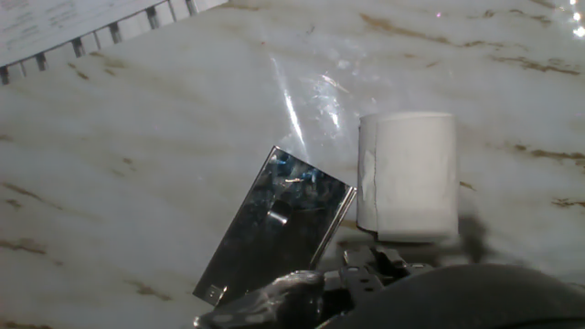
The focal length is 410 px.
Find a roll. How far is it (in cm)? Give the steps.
Pixel: (407, 164)
Edges: (358, 175), (457, 177)
Size in pixels = sqrt((457 - 358)**2 + (177 - 175)**2) = 99 px
Real size ~ 9.2 cm
Distance = focal length * real size / size in pixels = 410 * 9.2 / 99 = 38.1 cm
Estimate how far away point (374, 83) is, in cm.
43.5
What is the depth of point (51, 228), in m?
0.459
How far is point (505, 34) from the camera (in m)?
0.425
